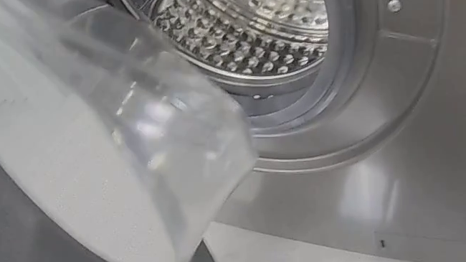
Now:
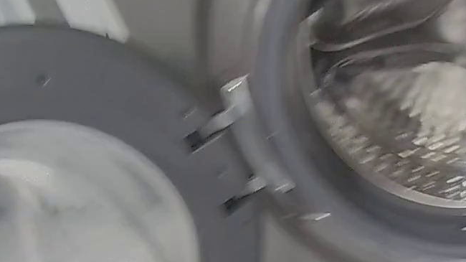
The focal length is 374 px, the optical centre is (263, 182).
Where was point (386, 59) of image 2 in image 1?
out of view
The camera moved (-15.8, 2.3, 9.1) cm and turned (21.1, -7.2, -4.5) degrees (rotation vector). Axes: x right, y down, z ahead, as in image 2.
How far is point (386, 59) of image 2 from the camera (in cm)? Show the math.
Same point in image 1: out of view, so can't triangulate
Estimated depth ≈ 54.5 cm
